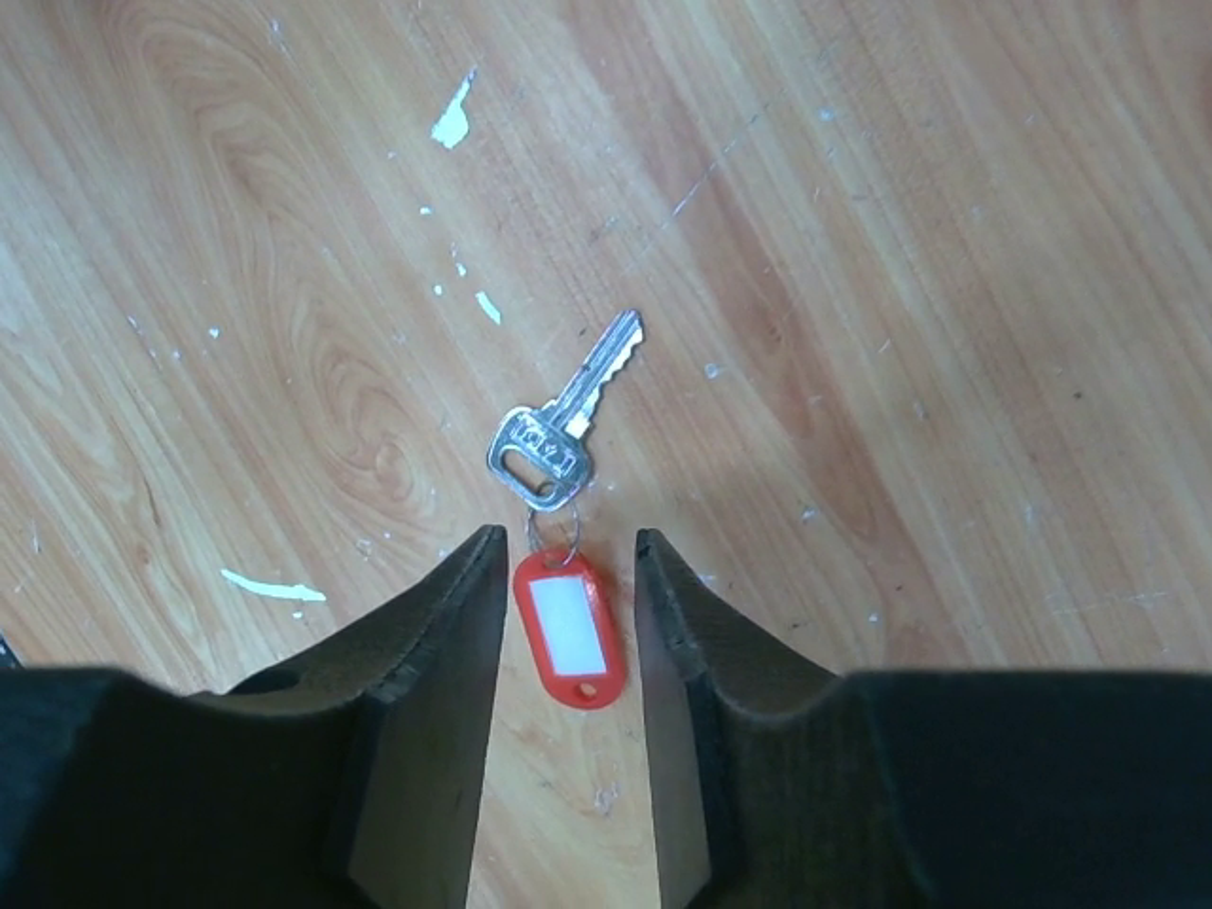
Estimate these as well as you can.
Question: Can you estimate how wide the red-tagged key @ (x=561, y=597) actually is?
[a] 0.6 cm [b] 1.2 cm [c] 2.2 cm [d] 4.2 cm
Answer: c

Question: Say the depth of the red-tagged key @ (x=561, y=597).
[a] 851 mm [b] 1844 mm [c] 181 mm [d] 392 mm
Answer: c

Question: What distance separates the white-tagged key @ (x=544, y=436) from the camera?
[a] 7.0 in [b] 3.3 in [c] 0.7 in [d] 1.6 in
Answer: a

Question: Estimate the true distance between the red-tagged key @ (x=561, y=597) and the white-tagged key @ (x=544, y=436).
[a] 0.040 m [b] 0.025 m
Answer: a

